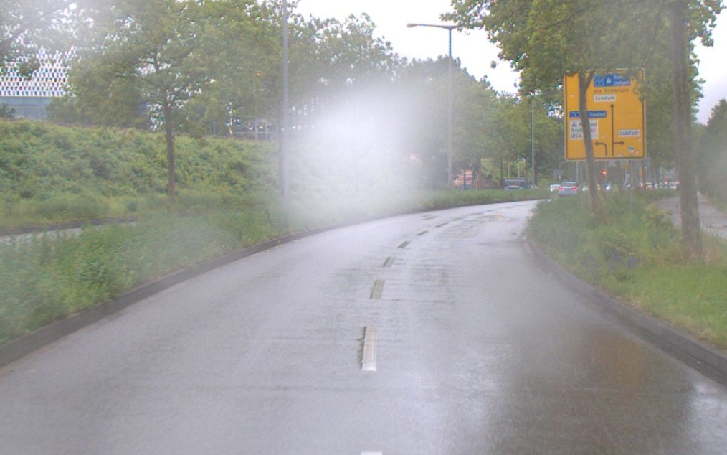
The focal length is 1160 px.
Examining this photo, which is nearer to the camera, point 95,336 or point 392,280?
point 95,336

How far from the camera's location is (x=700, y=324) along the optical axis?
1129 centimetres

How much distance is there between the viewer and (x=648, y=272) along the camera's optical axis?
16488 millimetres

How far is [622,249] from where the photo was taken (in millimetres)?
19552

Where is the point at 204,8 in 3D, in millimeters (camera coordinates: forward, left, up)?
(48421, 6658, 8740)

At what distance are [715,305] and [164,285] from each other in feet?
25.5

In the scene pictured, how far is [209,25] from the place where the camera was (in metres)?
46.3

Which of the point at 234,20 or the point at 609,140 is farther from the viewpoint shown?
the point at 234,20

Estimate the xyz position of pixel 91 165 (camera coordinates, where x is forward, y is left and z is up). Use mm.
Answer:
(76252, 17847, 3884)

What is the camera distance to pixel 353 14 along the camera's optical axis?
259ft

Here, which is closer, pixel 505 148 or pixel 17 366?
pixel 17 366

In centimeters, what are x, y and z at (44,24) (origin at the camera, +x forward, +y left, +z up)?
(3865, 1068, 648)

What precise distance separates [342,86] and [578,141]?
27.3m

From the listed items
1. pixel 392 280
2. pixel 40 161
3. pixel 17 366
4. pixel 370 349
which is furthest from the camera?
pixel 40 161

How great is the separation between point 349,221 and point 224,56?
10768 mm

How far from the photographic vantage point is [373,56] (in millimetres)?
79404

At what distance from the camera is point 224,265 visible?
811 inches

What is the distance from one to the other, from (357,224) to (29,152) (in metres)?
40.5

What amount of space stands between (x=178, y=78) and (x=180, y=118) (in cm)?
544

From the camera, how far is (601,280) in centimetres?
1652

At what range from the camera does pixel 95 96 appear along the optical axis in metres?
51.1

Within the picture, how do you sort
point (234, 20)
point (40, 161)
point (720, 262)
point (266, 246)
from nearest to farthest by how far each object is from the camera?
point (720, 262), point (266, 246), point (234, 20), point (40, 161)

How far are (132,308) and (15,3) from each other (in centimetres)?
2058
